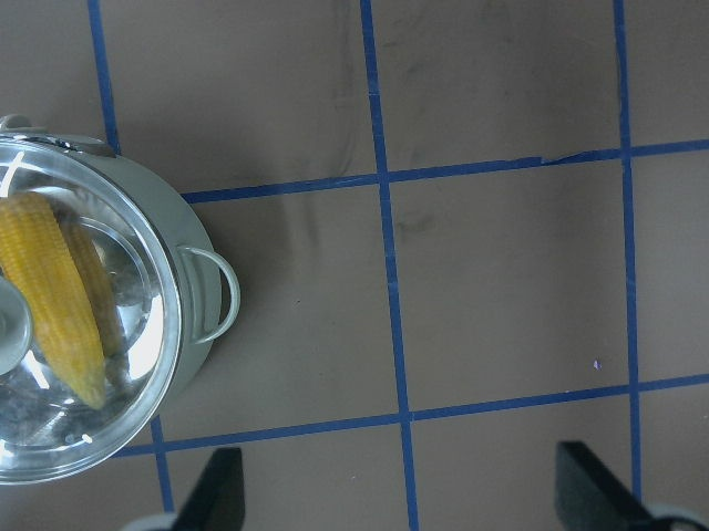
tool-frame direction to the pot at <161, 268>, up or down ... up
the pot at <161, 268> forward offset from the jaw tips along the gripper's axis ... 20 cm
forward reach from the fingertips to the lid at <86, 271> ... 26 cm
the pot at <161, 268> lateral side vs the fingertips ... left
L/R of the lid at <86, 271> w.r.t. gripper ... left
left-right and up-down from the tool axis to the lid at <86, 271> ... left by 23 cm and up by 3 cm
